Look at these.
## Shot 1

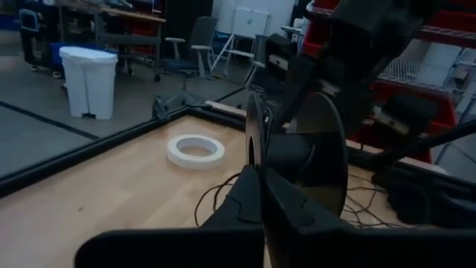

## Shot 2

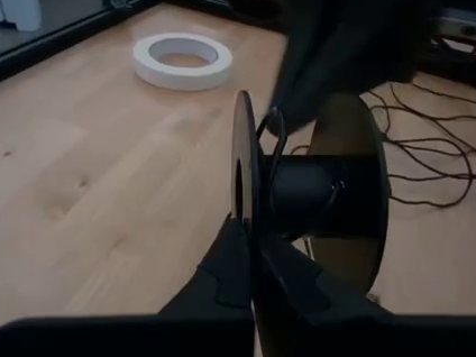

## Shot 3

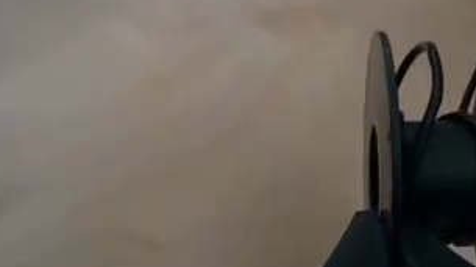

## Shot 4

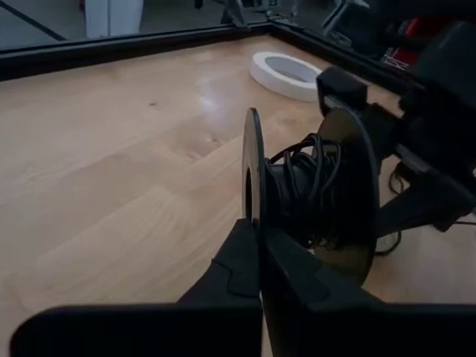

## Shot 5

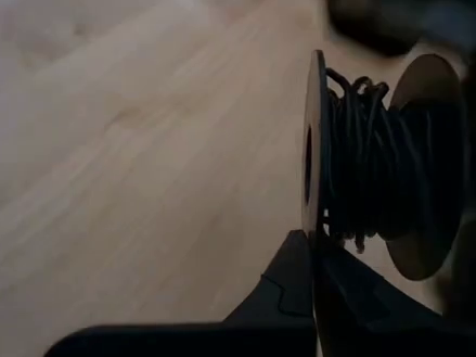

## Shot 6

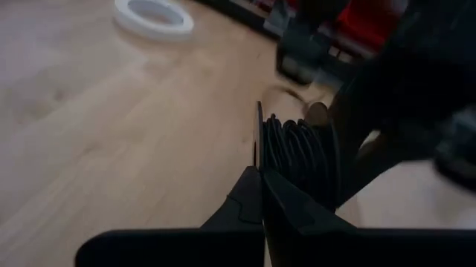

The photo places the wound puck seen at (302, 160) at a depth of 0.12 m.
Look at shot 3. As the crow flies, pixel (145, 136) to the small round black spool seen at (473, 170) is 0.12 m.
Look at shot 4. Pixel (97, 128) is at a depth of 0.25 m.
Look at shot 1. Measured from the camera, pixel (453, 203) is 0.42 m away.
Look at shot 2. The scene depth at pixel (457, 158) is 0.37 m.
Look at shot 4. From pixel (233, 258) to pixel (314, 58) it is 0.57 m.
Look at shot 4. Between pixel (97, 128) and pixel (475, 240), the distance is 0.33 m.
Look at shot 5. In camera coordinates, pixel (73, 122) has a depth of 0.18 m.
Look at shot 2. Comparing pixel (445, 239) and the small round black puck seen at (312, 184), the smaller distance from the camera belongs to the small round black puck seen at (312, 184).
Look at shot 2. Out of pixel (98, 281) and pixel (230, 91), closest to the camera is pixel (98, 281).
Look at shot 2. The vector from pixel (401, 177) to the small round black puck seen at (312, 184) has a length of 0.24 m.
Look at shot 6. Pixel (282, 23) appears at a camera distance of 0.56 m.
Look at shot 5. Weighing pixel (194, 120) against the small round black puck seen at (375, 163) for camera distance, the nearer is the small round black puck seen at (375, 163).
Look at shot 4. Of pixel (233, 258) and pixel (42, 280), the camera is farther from pixel (42, 280).
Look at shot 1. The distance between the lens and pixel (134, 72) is 4.43 m.
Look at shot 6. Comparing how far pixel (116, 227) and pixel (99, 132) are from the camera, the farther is pixel (99, 132).
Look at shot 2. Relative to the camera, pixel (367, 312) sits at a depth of 0.06 m.
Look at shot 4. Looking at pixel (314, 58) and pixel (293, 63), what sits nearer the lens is pixel (293, 63).
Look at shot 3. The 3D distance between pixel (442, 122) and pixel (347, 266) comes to 0.06 m.
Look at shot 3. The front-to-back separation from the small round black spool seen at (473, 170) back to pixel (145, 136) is 0.08 m.
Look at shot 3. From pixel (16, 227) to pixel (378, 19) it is 0.19 m.
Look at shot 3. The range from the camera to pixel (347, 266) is 0.08 m.
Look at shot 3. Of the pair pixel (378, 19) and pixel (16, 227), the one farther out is pixel (378, 19).
